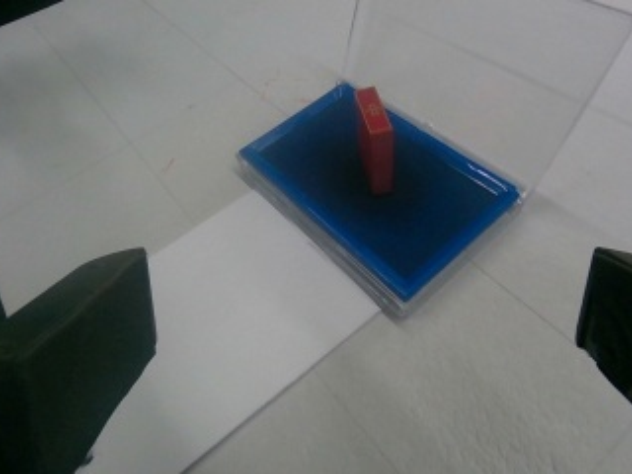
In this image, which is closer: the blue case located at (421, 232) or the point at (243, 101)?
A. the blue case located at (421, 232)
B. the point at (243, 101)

A.

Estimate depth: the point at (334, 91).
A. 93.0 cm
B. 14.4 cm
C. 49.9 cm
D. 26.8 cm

D.

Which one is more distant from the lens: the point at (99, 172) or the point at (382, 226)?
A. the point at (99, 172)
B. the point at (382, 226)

A.

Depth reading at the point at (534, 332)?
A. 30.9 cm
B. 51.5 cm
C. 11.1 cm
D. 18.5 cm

D.

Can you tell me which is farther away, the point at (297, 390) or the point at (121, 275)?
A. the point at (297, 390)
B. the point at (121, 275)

A.

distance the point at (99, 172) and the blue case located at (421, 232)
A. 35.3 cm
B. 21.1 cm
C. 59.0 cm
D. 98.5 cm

B.

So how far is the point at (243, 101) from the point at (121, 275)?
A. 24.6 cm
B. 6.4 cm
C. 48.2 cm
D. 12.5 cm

A.

